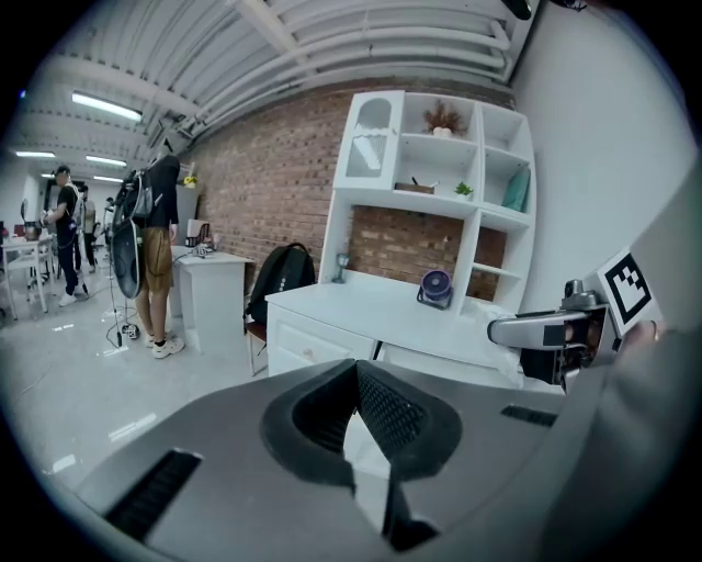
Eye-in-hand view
[request] Which one is closer to the lens, the point at (233,227) or the point at (211,266), in this image?
Options: the point at (211,266) | the point at (233,227)
[reply] the point at (211,266)
[request] Compute the depth of the point at (210,350) in camera coordinates.
Options: 162.5 cm | 255.0 cm | 103.5 cm | 66.0 cm
[reply] 103.5 cm
[request] depth check: the point at (482,206) beyond the point at (348,214)?
Options: Yes | No
[reply] No
[request] Work out how far the point at (227,170) is from the camera's viewpoint.
Options: 319.4 cm | 217.3 cm | 147.8 cm
[reply] 147.8 cm
